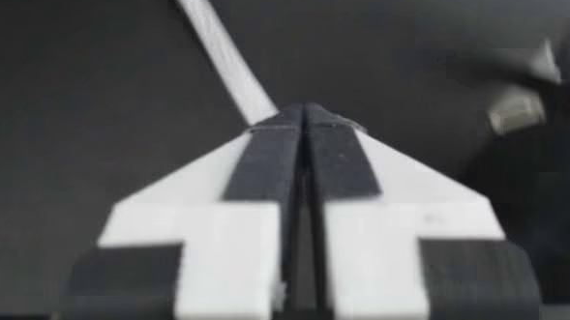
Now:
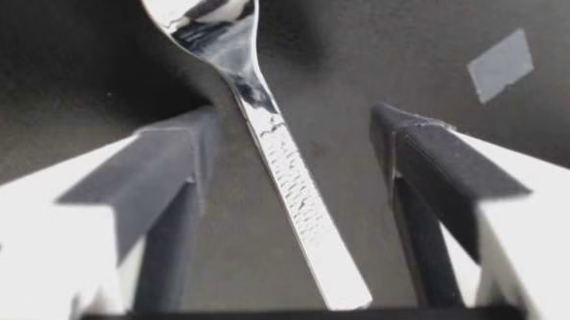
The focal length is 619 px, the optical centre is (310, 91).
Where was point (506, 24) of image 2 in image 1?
out of view
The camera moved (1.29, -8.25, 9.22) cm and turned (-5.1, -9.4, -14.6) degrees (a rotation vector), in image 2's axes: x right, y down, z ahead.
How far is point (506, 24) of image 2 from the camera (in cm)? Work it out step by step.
Same point in image 1: out of view, so can't triangulate
Depth ≈ 18.7 cm
